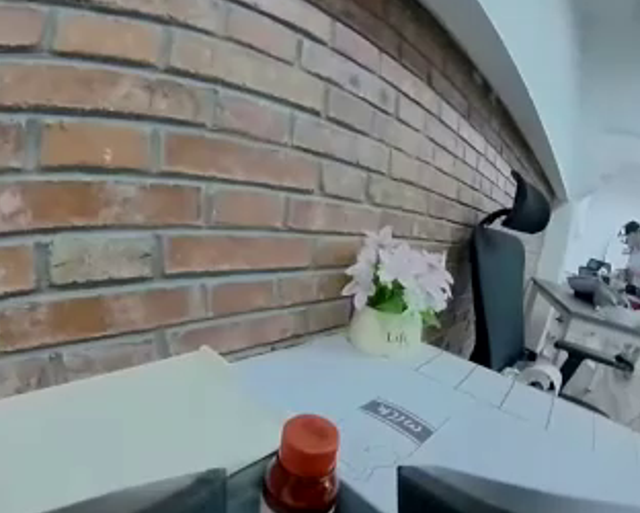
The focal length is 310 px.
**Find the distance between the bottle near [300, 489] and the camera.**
127 mm

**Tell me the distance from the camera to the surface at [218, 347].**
400 mm

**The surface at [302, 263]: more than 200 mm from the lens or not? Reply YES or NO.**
YES

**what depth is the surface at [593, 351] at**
930 mm

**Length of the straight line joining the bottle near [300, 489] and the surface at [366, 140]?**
537 mm

